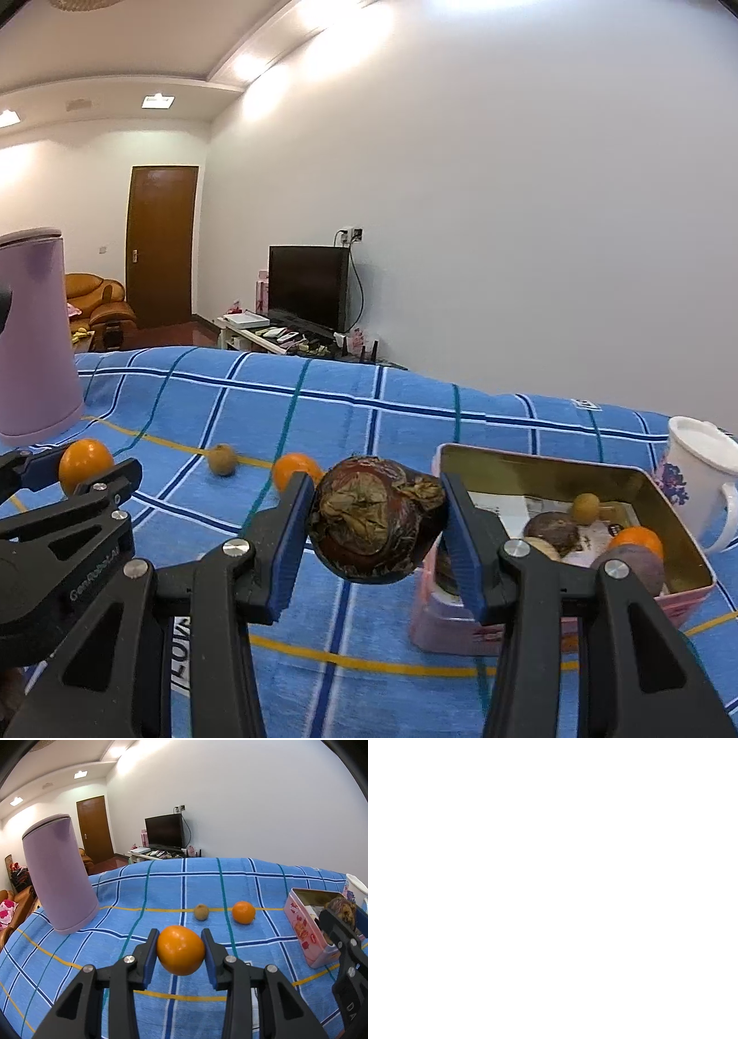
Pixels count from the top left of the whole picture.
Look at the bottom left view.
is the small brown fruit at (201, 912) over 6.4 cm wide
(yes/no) No
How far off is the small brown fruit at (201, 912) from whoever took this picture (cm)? 23.1 cm
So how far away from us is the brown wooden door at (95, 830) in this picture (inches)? 125.9 in
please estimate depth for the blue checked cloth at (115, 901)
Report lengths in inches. 11.9 in
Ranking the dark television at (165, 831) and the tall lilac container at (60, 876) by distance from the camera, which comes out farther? The dark television
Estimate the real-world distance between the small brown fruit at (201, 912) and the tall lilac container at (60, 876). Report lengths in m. 0.264 m
